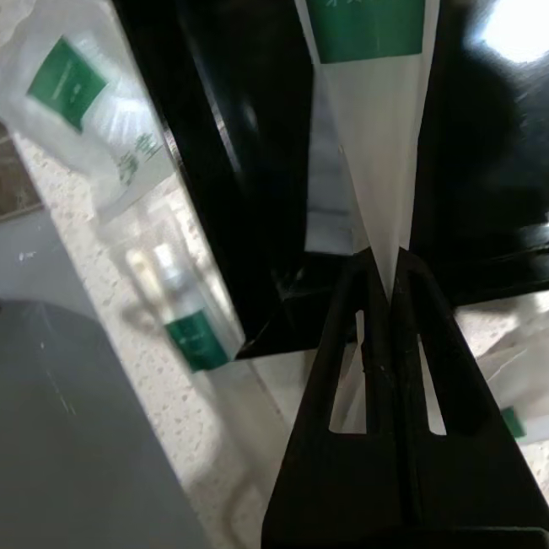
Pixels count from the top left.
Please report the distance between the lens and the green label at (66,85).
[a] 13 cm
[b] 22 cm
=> b
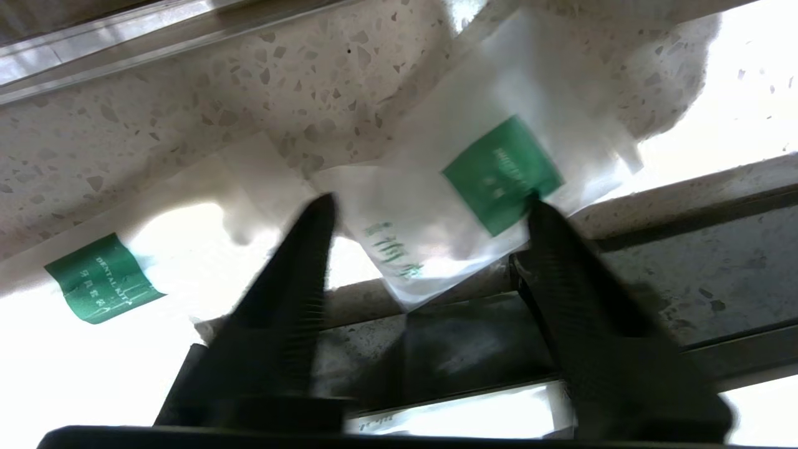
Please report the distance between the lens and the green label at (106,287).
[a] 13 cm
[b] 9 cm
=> a
